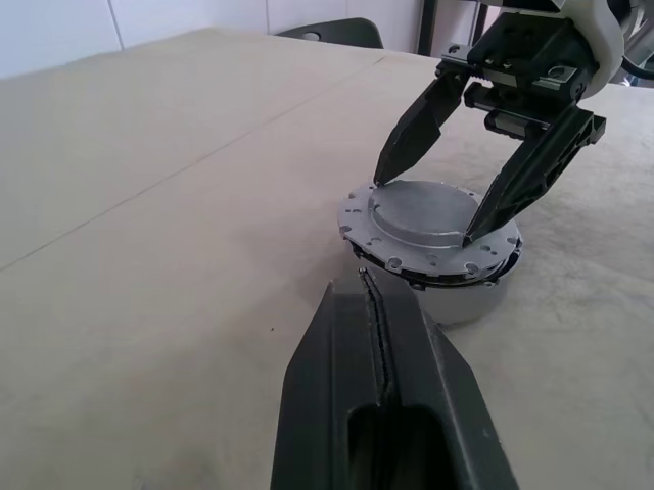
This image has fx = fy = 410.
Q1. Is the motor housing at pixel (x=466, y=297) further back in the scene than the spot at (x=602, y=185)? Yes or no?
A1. no

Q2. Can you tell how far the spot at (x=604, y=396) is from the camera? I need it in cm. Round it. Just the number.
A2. 16

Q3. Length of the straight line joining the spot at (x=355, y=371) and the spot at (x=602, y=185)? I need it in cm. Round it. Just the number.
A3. 32

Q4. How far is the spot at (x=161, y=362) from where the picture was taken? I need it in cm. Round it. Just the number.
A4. 18

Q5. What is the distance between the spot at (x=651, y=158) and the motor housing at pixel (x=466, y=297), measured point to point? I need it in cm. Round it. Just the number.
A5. 28

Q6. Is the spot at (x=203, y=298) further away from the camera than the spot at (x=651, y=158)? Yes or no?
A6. no

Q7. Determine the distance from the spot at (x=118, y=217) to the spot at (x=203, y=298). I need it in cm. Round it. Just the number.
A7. 11

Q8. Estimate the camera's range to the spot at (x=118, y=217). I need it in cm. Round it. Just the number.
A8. 27

